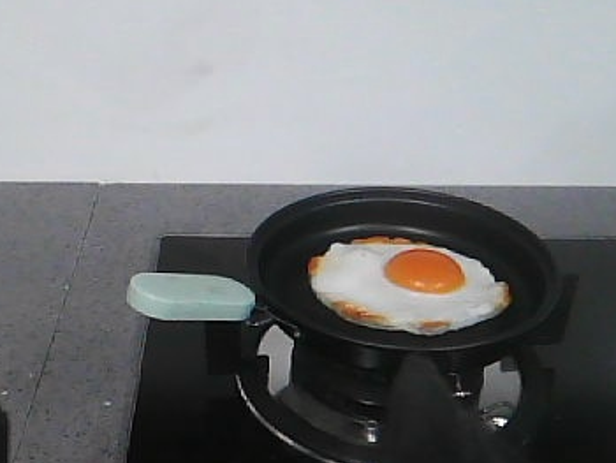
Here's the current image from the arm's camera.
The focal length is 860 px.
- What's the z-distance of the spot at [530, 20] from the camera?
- 70.8 centimeters
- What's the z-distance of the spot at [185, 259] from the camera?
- 63.8 centimeters
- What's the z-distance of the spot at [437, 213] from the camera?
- 54.1 centimeters
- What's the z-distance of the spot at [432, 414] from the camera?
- 11.5 centimeters
